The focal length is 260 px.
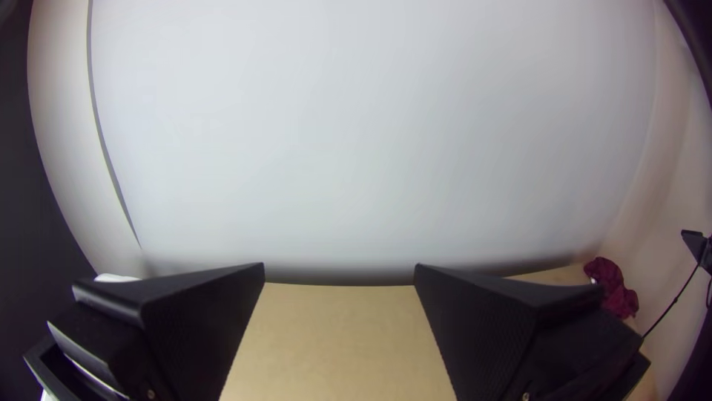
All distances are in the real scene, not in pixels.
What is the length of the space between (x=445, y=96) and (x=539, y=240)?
1.883 feet

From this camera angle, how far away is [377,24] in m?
0.364

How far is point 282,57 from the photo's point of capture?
1.318 ft

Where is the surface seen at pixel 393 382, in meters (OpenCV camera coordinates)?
(0.094, 0.300, 0.353)

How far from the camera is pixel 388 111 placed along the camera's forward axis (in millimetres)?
450

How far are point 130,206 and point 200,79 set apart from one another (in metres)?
0.464

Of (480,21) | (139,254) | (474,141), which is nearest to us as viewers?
(480,21)

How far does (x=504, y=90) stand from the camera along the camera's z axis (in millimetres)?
407

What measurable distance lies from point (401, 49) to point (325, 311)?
517mm

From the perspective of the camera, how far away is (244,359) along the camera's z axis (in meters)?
0.378

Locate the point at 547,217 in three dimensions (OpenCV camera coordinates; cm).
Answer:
(63.1, 3.7, 57.9)

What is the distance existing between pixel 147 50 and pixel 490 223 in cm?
93.6

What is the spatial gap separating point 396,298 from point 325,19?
1.841 ft

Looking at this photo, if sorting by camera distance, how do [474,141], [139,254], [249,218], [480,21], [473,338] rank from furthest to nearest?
[139,254]
[249,218]
[474,141]
[480,21]
[473,338]

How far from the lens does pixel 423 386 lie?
34.1 cm

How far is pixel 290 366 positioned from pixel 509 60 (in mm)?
718

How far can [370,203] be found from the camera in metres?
0.557

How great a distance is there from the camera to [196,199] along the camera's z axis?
0.564m

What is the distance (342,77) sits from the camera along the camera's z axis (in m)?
0.420

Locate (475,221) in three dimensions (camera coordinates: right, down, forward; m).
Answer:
(0.348, 0.041, 0.583)

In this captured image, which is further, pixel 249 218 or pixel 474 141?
pixel 249 218

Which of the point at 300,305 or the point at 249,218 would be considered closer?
the point at 300,305

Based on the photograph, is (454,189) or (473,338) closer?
(473,338)
